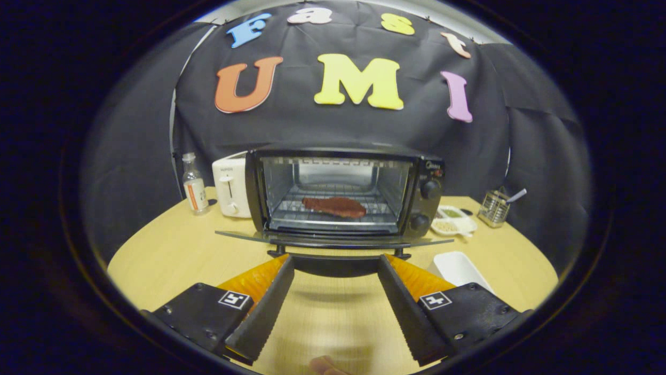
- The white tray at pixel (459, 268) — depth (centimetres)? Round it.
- 19 centimeters, roughly.
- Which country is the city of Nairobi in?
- Kenya
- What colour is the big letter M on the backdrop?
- Yellow
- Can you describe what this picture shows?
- A two-jawed gripper faces an open toaster oven with a reddish-brown piece of food inside, on a light wooden table in front of a black cloth with colourful letters.
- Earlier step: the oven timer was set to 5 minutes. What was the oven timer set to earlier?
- 5 minutes
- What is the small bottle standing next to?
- The white toaster
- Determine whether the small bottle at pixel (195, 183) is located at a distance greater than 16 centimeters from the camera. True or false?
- True
